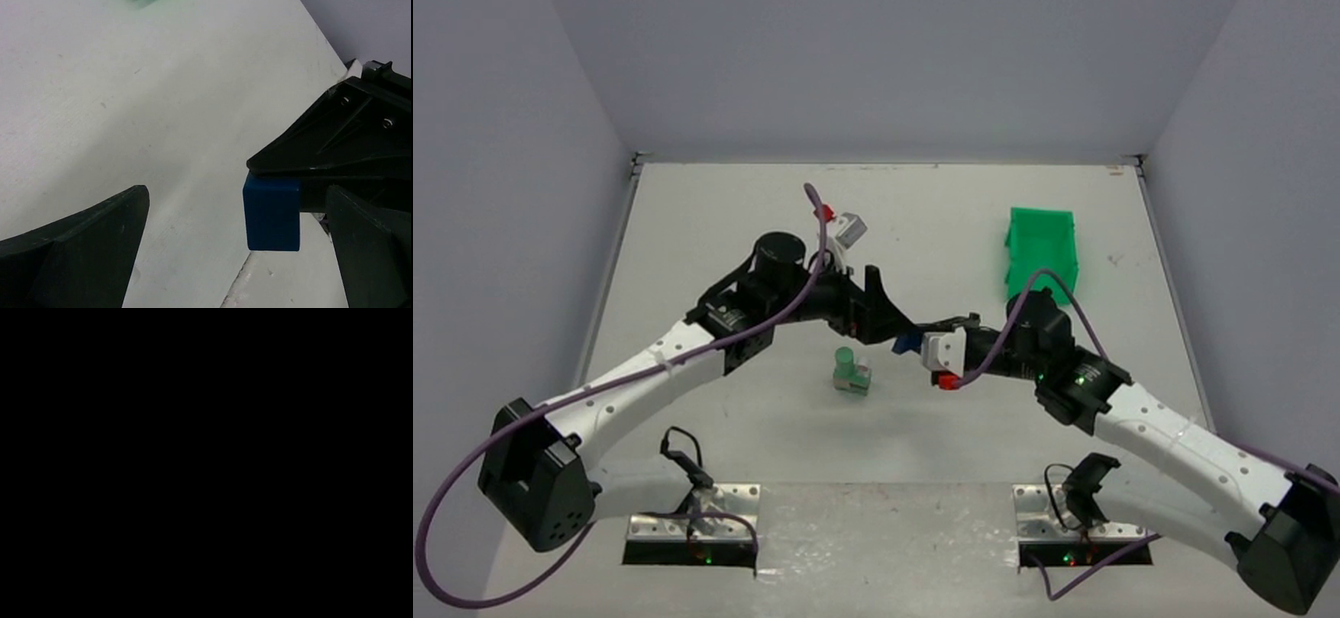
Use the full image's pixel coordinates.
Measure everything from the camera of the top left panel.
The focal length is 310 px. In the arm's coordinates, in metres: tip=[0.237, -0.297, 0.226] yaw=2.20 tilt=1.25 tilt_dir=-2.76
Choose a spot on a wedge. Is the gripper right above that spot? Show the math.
Wedge: at (271, 216)
Where the gripper would land: (115, 234)
Gap right in the picture ≈ 0.025 m
Gap up in the picture ≈ -0.003 m
Picture right, in the arm's axes = (cos(yaw), sin(yaw)) = (cos(2.20), sin(2.20)) = (-0.589, 0.808)
Picture up, in the arm's axes = (-sin(yaw), cos(yaw)) = (-0.808, -0.589)
Move = gap right × picture right + gap up × picture up = 0.025 × (-0.589, 0.808) + (-0.003) × (-0.808, -0.589) = (-0.012, 0.022) m
Target = tip + move = (0.237, -0.297) + (-0.012, 0.022) = (0.225, -0.275) m
Distance to move = √((-0.012)² + 0.022²) = 0.025 m
Lined up (within 0.02 m)? 0.025 ≥ 0.02, so no
